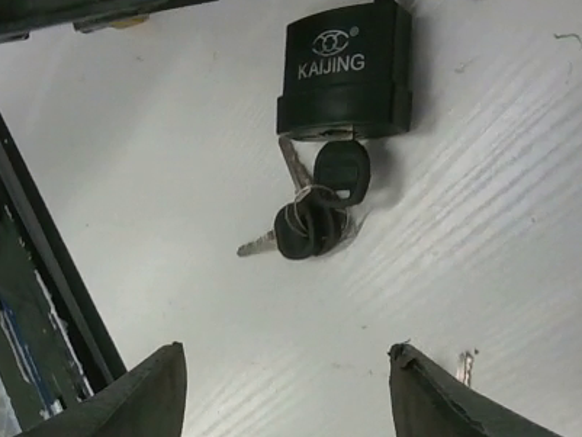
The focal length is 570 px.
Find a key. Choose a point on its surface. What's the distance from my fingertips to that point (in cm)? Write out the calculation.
Where the fingertips would meet: at (287, 355), depth ≈ 14.9 cm
Key: at (341, 166), depth ≈ 23.3 cm
Ahead = object depth − fingertip depth = 23.3 − 14.9 = 8.4 cm
Right of the fingertips ≈ 2.1 cm
Down from the fingertips ≈ -6.8 cm
Distance = √(ahead² + right² + down²) = √(8.4² + 2.1² + (-6.8)²) = 11.0 cm
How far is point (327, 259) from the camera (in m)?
0.27
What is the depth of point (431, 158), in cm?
22.9
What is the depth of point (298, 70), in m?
0.23
